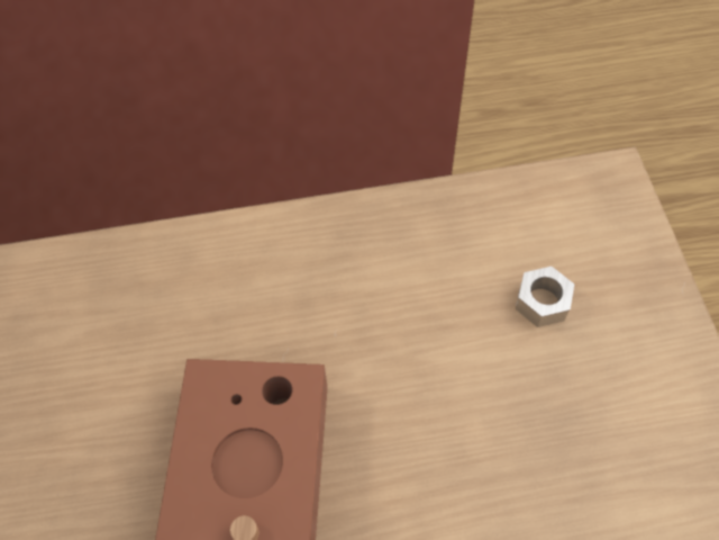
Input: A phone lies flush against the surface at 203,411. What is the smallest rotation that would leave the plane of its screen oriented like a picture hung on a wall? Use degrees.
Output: 90
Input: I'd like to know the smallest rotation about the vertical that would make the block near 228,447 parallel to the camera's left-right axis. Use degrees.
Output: 87
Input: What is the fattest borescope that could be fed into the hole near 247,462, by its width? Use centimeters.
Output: 3.2
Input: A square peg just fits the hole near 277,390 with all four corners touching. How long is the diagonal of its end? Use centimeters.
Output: 1.4
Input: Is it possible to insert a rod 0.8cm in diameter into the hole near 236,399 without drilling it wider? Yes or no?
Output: no
